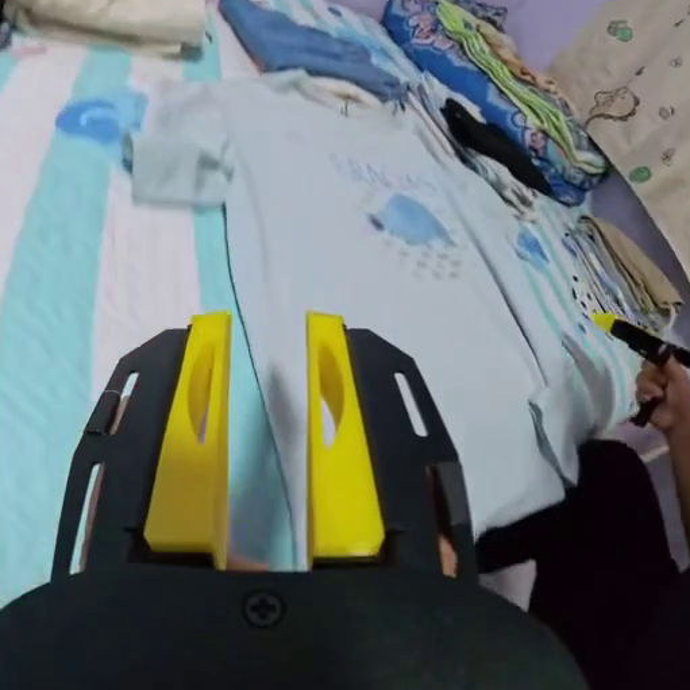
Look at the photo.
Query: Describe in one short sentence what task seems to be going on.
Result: Someone seems to be folding laundry on a bed using hand-held grippers.
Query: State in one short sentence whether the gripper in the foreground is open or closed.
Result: The gripper is open, with a gap between its two yellow fingers.
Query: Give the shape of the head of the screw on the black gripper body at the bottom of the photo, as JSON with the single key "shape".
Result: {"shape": "round"}
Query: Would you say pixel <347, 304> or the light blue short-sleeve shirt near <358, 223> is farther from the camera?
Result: the light blue short-sleeve shirt near <358, 223>
